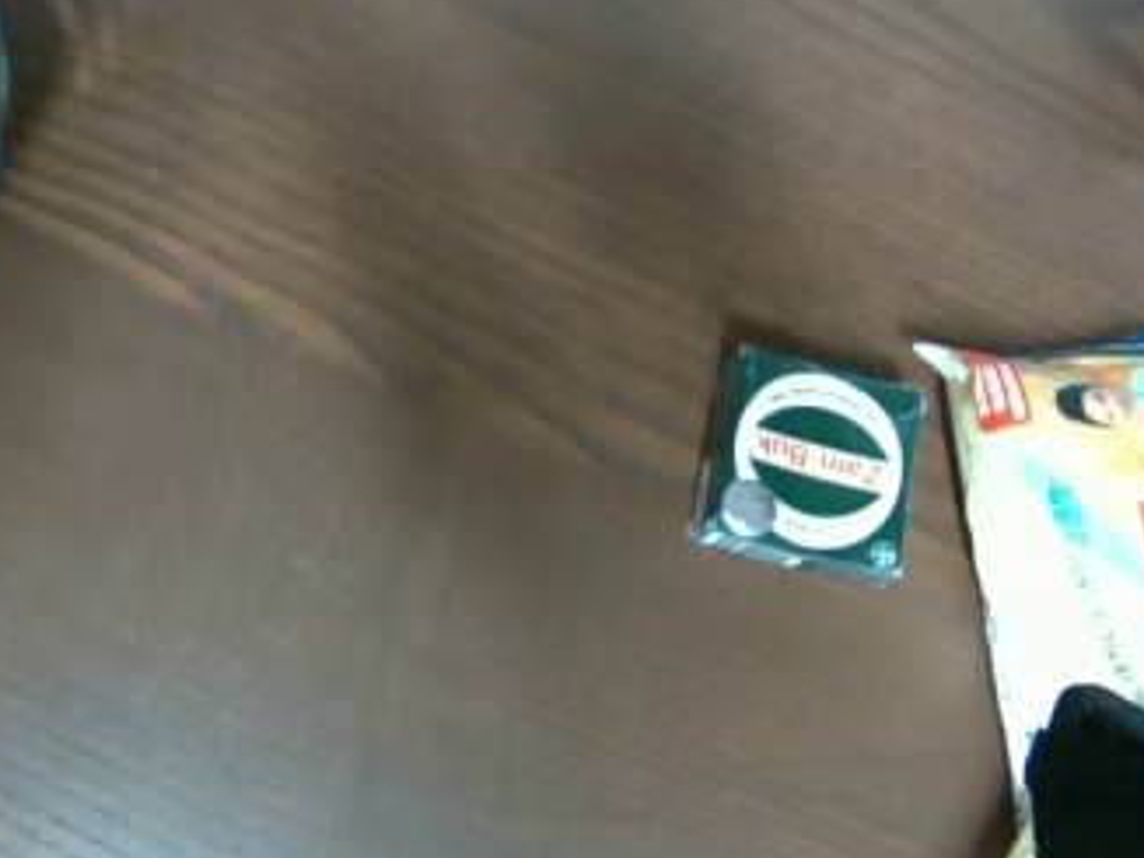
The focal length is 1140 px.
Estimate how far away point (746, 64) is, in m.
0.429
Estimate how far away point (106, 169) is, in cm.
38.8
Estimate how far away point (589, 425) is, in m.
0.381
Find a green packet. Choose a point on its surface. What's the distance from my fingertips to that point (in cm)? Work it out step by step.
Where the fingertips would meet: pixel (463, 755), depth ≈ 9.5 cm
Green packet: pixel (809, 432), depth ≈ 35.9 cm
Forward = object depth − fingertip depth = 35.9 − 9.5 = 26.4 cm
Right of the fingertips ≈ 10.7 cm
Down from the fingertips ≈ -0.9 cm
Straight-line distance = √(forward² + right² + down²) = √(26.4² + 10.7² + (-0.9)²) = 28.5 cm
